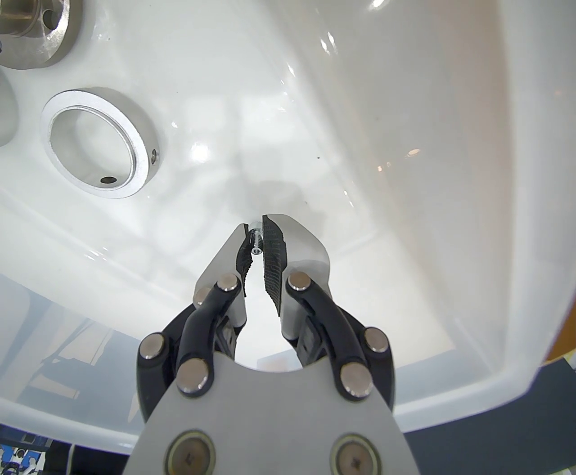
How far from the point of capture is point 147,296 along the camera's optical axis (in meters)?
0.184

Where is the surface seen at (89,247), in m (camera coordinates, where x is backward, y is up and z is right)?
(-0.149, -0.011, -0.129)

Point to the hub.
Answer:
(33,32)

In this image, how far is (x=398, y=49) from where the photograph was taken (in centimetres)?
8.3

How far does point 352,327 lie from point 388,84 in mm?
104

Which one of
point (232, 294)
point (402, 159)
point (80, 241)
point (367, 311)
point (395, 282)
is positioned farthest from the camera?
point (367, 311)

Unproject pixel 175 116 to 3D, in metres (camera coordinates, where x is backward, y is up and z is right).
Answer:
(-0.099, 0.053, -0.046)

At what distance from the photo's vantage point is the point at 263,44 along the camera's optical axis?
0.083 m

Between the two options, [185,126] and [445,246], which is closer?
[185,126]

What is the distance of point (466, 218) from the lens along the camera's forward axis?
138 mm

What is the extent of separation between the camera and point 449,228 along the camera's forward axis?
143 mm

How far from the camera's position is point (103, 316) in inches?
7.99

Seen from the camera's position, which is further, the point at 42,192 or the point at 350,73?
the point at 42,192

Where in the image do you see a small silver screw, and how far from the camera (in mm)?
(256, 240), 125 mm

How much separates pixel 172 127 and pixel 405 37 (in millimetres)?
109

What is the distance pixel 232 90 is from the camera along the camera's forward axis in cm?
9.3

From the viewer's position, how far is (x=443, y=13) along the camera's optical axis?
0.075m

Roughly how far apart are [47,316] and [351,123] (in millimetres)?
322

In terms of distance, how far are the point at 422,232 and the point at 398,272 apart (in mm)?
44
